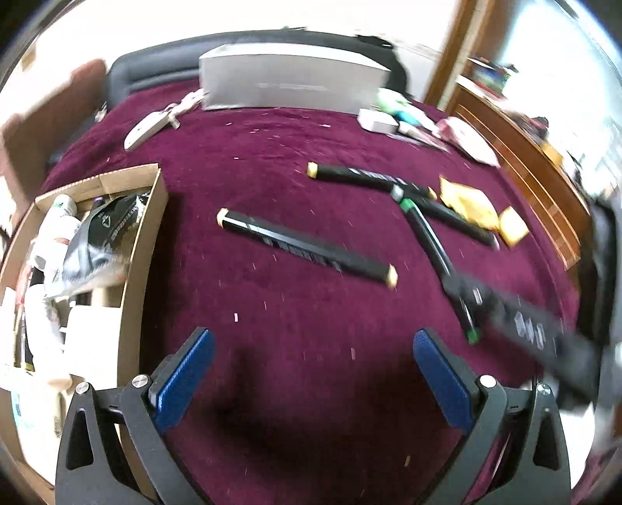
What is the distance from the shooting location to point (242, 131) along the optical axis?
10.74 inches

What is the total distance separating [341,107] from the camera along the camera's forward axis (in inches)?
12.99

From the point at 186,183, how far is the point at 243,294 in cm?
13.7

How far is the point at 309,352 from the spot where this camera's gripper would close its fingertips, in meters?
0.027

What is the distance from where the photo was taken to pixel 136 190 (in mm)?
172

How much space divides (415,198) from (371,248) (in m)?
0.084

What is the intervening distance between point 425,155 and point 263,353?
35.8 cm

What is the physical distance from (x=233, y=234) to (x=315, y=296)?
83 mm

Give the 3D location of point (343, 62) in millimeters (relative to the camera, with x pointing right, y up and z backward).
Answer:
(45, 296, -257)

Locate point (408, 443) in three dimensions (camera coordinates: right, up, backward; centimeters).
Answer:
(6.5, -12.1, -11.7)

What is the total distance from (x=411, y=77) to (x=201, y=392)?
6.144 ft

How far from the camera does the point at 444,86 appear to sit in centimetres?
104.6

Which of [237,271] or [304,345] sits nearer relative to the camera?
[304,345]

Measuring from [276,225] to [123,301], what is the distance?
0.121 metres

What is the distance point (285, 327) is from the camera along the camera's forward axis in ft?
0.498

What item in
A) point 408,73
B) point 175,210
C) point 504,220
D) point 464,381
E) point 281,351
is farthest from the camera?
point 408,73

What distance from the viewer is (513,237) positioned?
0.225 m

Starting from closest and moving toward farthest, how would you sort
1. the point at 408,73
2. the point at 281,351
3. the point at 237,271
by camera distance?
the point at 281,351, the point at 237,271, the point at 408,73

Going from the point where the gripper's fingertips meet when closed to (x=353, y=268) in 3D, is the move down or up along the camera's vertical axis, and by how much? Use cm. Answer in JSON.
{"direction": "up", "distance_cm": 3.1}

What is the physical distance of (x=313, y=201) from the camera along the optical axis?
0.218m

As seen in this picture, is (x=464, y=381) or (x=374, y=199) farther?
(x=374, y=199)

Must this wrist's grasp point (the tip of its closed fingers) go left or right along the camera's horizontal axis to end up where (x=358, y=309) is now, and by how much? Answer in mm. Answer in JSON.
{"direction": "right", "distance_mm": 33}

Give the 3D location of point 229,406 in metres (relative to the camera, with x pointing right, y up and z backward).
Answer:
(-0.049, -0.086, -0.118)

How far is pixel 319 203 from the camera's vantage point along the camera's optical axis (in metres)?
0.217

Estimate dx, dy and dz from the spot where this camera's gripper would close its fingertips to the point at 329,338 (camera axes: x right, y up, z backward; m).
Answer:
(0.011, -0.015, -0.022)

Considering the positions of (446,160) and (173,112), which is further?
(446,160)

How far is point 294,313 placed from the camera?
15.8cm
